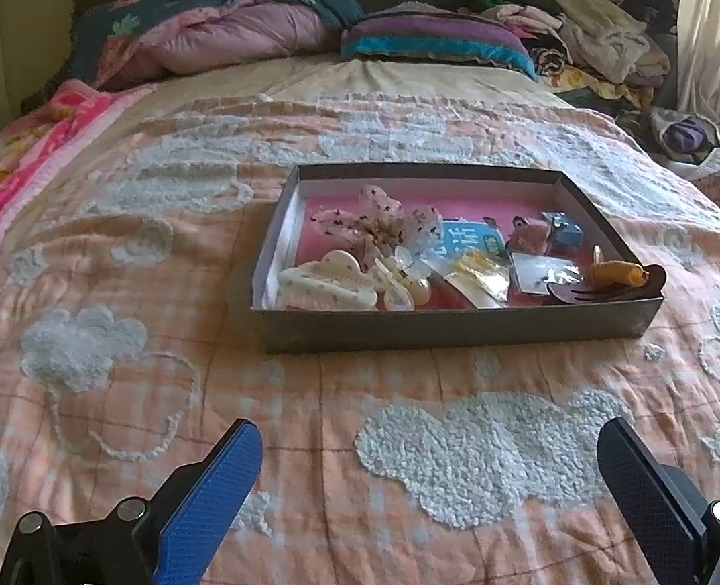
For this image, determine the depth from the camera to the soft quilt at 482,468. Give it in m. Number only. 0.214
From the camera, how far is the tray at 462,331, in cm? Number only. 26.3
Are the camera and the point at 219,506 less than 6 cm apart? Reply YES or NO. NO
